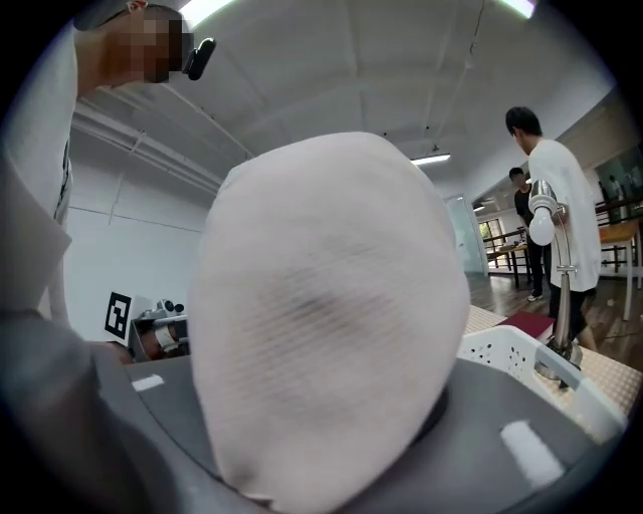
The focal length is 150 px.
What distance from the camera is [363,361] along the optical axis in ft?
0.332

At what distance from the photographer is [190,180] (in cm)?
151.0

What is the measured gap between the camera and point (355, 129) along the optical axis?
235.7 cm

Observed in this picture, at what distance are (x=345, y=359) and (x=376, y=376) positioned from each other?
0.032 metres

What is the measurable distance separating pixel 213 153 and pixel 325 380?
130.54 inches

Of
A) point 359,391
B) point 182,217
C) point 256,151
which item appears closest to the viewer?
point 359,391

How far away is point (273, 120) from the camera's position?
1.869 m

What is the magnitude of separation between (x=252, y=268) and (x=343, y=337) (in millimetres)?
84

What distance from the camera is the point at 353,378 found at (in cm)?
9.9

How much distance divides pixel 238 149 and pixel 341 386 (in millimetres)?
3318

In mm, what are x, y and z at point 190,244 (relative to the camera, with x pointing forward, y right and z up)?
(1718, -1820, 197)

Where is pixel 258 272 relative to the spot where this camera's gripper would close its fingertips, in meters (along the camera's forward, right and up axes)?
(0.001, -0.039, 0.043)

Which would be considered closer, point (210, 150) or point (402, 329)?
point (402, 329)

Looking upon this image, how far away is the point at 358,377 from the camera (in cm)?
9.9

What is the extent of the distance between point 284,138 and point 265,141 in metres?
0.350

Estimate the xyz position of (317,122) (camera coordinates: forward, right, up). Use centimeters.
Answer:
(212.6, -6.3, 236.9)

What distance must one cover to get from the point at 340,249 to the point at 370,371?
0.325 ft

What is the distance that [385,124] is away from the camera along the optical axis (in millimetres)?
2283

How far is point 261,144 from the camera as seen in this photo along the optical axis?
229.2 cm

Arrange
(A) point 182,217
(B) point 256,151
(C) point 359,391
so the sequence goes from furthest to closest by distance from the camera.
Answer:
(B) point 256,151
(A) point 182,217
(C) point 359,391

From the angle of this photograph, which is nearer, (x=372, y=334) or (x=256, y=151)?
(x=372, y=334)

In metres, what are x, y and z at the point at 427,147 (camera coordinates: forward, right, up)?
(2.698, 2.526, 2.668)

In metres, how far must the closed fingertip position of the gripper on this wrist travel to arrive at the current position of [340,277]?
0.044

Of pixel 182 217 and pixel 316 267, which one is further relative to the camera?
pixel 182 217

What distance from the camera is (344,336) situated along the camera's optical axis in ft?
0.340

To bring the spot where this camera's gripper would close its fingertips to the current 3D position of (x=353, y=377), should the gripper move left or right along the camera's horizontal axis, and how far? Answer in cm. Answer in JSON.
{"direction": "right", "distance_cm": 3.2}

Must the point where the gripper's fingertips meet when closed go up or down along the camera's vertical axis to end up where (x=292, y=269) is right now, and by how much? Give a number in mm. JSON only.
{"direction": "up", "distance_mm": 45}
